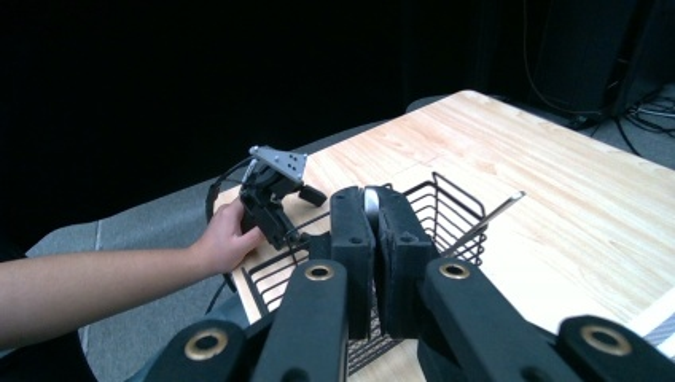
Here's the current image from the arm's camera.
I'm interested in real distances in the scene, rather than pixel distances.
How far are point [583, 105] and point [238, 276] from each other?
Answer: roughly 67.0 inches
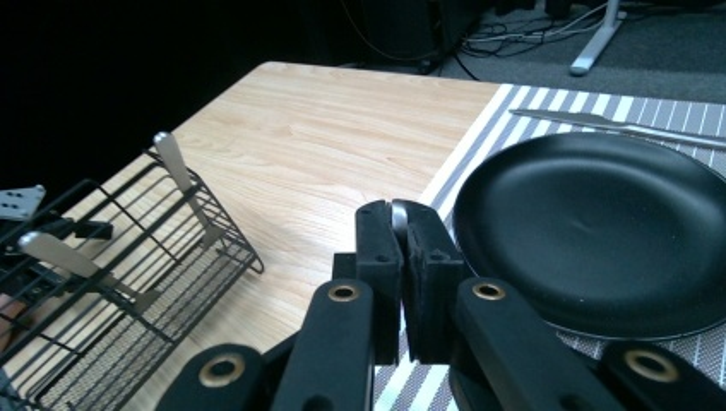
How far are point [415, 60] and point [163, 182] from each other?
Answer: roughly 57.7 inches
